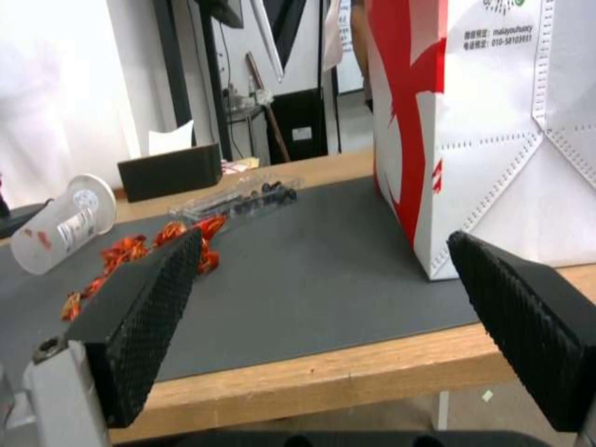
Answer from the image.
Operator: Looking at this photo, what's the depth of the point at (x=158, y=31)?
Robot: ~94.7 cm
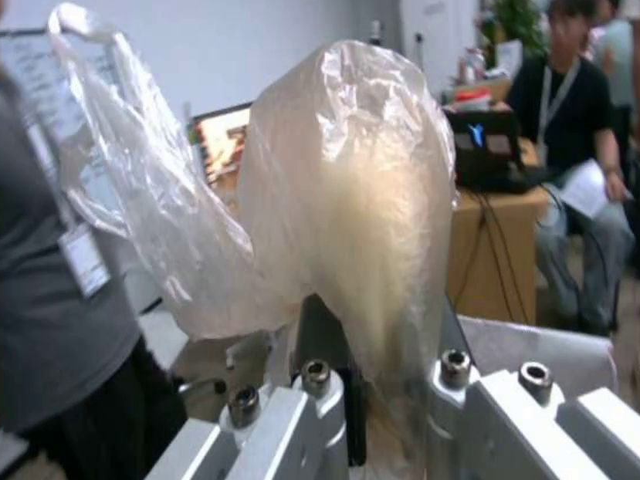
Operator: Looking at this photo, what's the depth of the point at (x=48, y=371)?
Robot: ~83.6 cm
